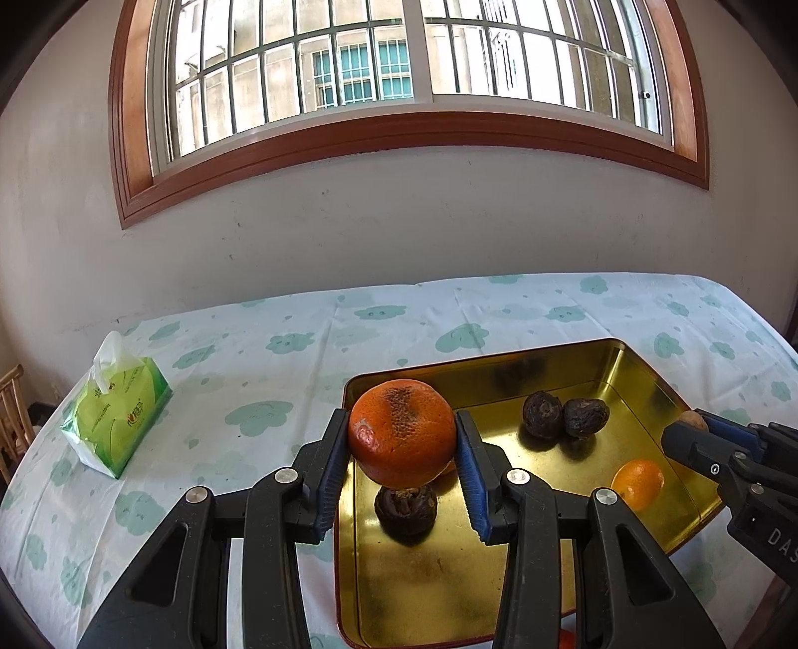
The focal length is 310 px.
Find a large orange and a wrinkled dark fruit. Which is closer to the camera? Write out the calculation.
Large orange: at (402, 432), depth ≈ 9.9 cm
Wrinkled dark fruit: at (405, 509), depth ≈ 15.4 cm
Compare the depths: 9.9 < 15.4
Closer: large orange
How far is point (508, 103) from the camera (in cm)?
49.6
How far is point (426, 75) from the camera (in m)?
0.470
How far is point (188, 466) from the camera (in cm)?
20.5
